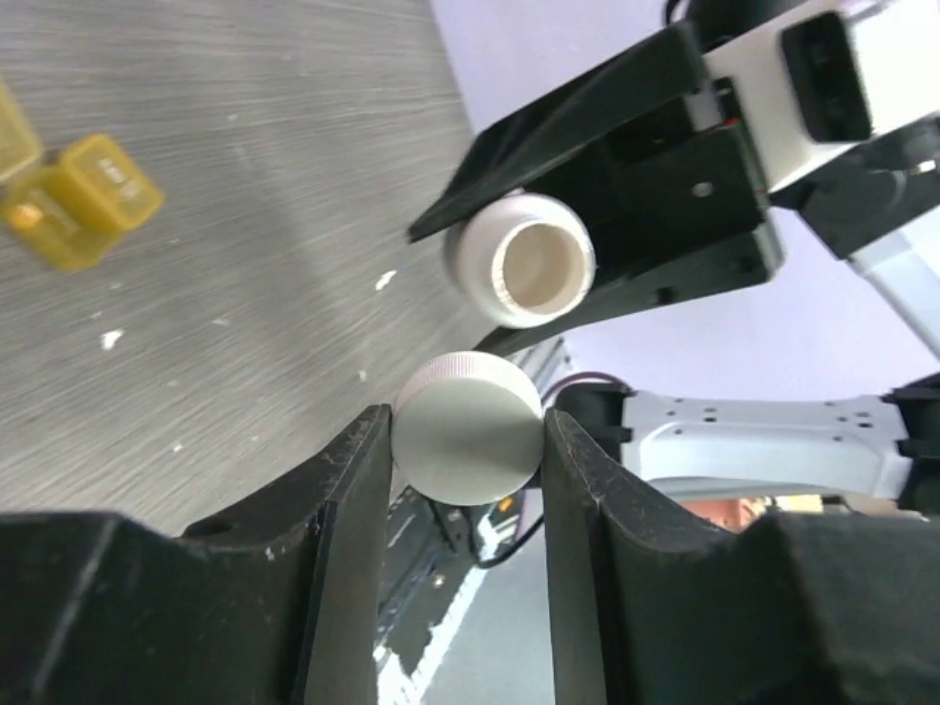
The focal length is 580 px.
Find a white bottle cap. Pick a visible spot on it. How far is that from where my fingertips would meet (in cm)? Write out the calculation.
Where the fingertips would meet: pixel (461, 420), depth ≈ 14.9 cm
White bottle cap: pixel (467, 432), depth ≈ 13.7 cm
Ahead = object depth − fingertip depth = 13.7 − 14.9 = -1.2 cm
Right of the fingertips ≈ 0.2 cm
Down from the fingertips ≈ 0.2 cm
Straight-line distance = √(ahead² + right² + down²) = √((-1.2)² + 0.2² + 0.2²) = 1.2 cm
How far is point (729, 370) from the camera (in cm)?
74.8
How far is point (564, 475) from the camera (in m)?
0.10
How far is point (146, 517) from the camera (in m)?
0.28
